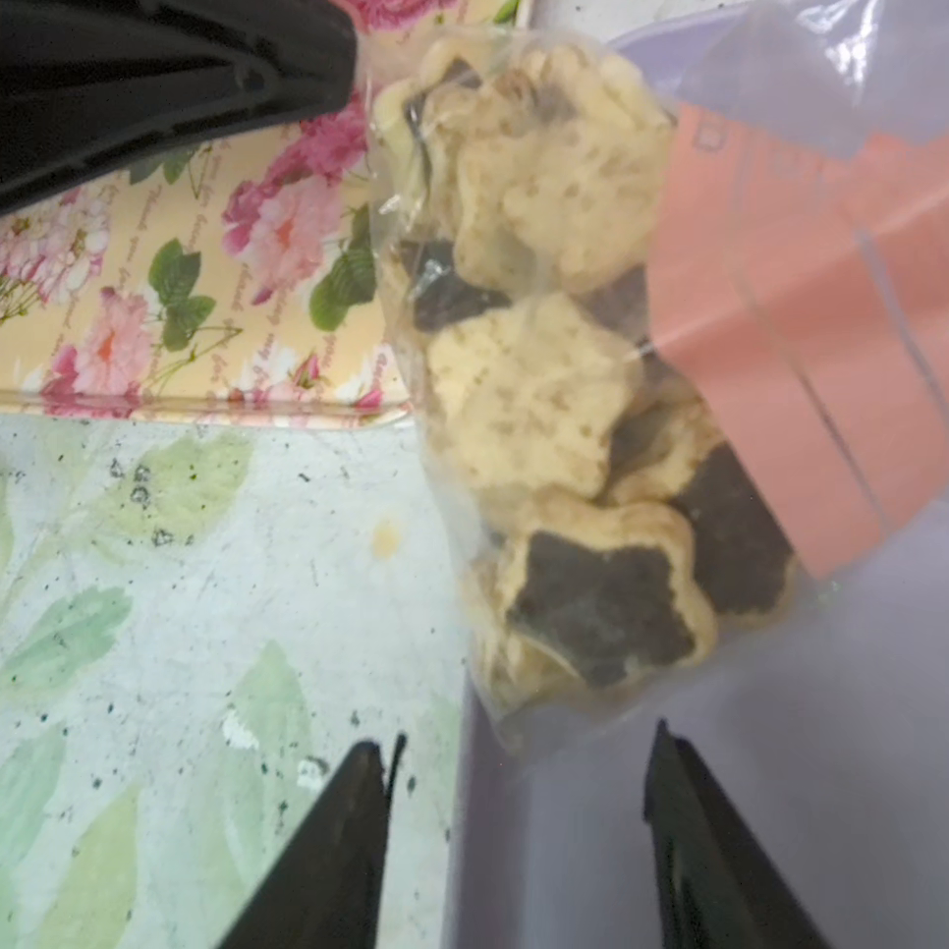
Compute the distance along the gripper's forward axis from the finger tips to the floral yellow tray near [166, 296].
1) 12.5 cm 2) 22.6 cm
1
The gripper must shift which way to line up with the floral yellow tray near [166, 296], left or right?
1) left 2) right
1
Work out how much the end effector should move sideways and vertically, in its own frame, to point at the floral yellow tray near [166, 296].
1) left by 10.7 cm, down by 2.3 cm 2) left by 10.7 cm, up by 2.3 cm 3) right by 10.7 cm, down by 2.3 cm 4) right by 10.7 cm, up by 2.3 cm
2
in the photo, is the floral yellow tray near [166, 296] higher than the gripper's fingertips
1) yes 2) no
1
